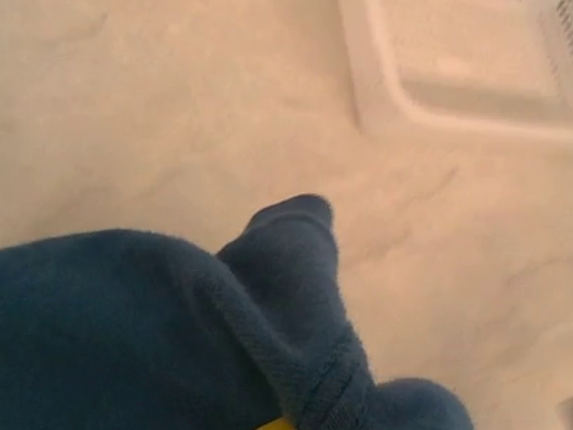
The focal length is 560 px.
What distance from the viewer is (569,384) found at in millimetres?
533

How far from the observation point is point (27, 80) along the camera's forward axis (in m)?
0.422

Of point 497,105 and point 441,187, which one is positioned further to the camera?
point 497,105

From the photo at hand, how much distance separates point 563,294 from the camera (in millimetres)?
568

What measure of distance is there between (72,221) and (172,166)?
8.5cm

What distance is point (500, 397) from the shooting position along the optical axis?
49.6cm

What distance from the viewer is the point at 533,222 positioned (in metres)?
0.584

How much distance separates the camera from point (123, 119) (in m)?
0.441

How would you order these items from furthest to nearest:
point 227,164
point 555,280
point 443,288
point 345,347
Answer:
point 555,280, point 443,288, point 227,164, point 345,347

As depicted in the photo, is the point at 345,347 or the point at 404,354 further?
the point at 404,354

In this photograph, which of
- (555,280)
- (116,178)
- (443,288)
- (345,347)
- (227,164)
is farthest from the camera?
(555,280)

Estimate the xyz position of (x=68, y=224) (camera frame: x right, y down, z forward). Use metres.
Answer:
(-0.150, 0.007, 0.401)

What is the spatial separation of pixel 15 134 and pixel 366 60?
0.275 meters

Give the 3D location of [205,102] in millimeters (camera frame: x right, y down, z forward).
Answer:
(-66, -93, 474)

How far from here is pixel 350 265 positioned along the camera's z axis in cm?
47.8

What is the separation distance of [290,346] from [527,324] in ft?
1.699

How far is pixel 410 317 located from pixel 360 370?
16.56 inches

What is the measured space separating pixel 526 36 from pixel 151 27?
46.5cm

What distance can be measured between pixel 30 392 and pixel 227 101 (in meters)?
0.378

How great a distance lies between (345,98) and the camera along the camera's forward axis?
21.06 inches

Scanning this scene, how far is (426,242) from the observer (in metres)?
0.519

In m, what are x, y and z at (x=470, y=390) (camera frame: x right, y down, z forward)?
(0.165, 0.157, 0.486)
